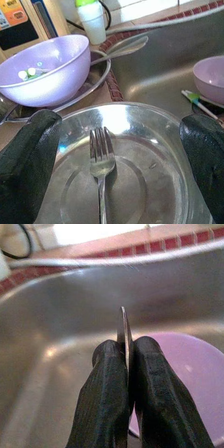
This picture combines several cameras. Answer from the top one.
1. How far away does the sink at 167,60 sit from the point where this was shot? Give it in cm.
Roughly 45.0 centimeters from the viewpoint.
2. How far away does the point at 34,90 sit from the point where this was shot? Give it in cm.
Roughly 20.9 centimeters from the viewpoint.
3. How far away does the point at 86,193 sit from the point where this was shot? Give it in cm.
Roughly 15.7 centimeters from the viewpoint.
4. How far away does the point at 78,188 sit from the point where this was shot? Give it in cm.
Roughly 16.2 centimeters from the viewpoint.
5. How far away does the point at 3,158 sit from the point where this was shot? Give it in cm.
Roughly 6.2 centimeters from the viewpoint.
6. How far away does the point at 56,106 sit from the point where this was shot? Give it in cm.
Roughly 24.2 centimeters from the viewpoint.
